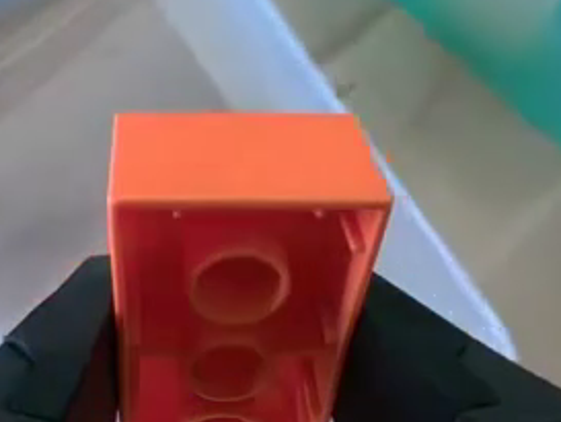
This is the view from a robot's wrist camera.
farther from camera: the spot at pixel (350, 229) than the spot at pixel (292, 77)? Answer yes or no. No
What's the camera depth reading for the spot at pixel (401, 11), in centimetres? A rough figure will do. ~25 cm
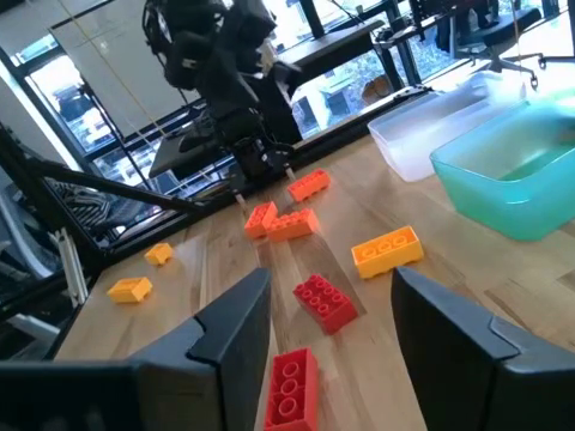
farther from camera: the spot at pixel (466, 384) than the spot at pixel (462, 93)? Answer yes or no. No
What's the camera depth reading for the spot at pixel (121, 60), in centimetres? A rough figure will do. ~319 cm
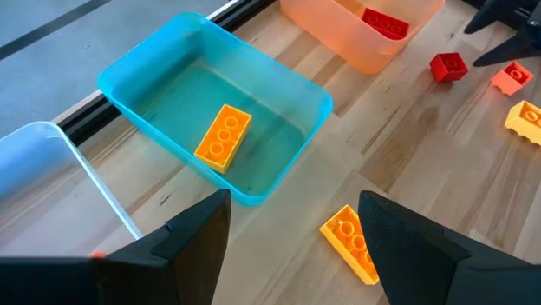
farther from camera: the spot at pixel (439, 274) than the spot at pixel (307, 195)? Answer yes or no. No
What's the camera depth reading for the spot at pixel (414, 284), in centimetres? A rough figure will do. ~7 cm
